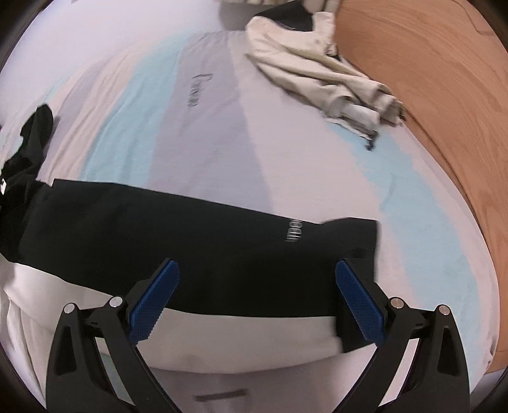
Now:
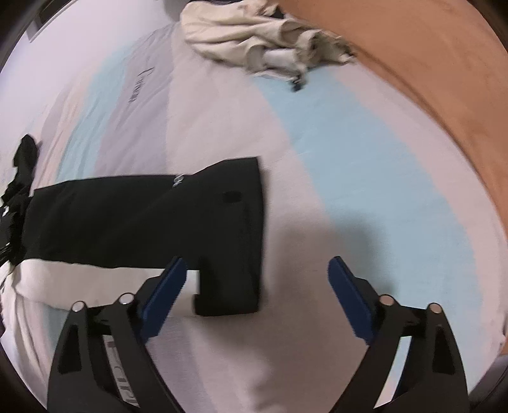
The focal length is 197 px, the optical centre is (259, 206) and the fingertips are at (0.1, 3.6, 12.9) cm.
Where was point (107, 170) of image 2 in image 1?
[174, 186]
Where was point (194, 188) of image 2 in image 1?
[322, 241]
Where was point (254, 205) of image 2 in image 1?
[372, 261]
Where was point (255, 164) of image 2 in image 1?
[375, 226]
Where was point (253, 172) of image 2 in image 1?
[372, 232]
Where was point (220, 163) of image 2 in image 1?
[345, 220]
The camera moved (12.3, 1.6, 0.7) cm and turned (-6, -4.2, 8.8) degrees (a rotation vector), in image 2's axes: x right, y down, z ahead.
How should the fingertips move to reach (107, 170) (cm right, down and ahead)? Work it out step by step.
In image 1: (174, 186)
Lens distortion: too large to triangulate
Depth by eye ≈ 20.3 cm
Right of the camera ≈ -20.6 cm
Down from the camera ≈ -4.9 cm
Offset = (right, down, depth) − fingertips = (-20.6, -4.9, 20.3) − (0.1, 3.6, 12.9) = (-20.7, -8.5, 7.4) cm
If I closed now, would that point be between the fingertips? no
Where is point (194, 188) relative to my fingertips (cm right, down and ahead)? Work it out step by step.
In image 1: (322, 241)
Lens distortion: small
With the camera's turn undone = (322, 241) rotated by (6, 4.2, -8.8) degrees = (341, 209)
Shift in x = 341 − 194 = 147 px
Pixels from centre = 341 − 259 = 82 px
Depth = (focal length × move right − pixels from centre × move ahead) / shift = (197 × 12.3 − 82 × 0.7) / 147 = (2423.1 − 57.4) / 147 = 2365.7 / 147 = 16.1 cm
Right of the camera ≈ -5.6 cm
Down from the camera ≈ -1.5 cm
Offset = (right, down, depth) − fingertips = (-5.6, -1.5, 16.1) − (0.1, 3.6, 12.9) = (-5.7, -5.1, 3.2) cm
If I closed now, would that point be between the fingertips? no
